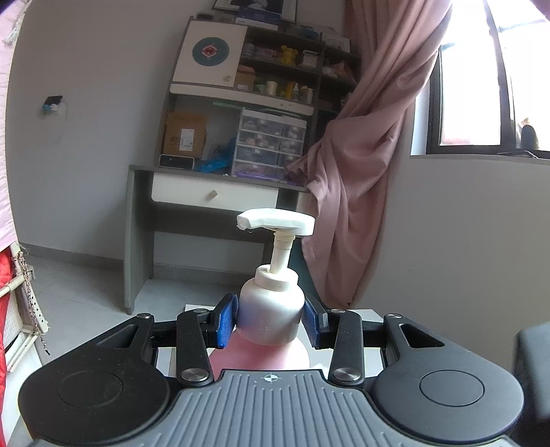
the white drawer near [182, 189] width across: 5.0 in
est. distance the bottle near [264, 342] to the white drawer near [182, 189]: 42.0 in
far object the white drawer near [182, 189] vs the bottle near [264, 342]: the white drawer
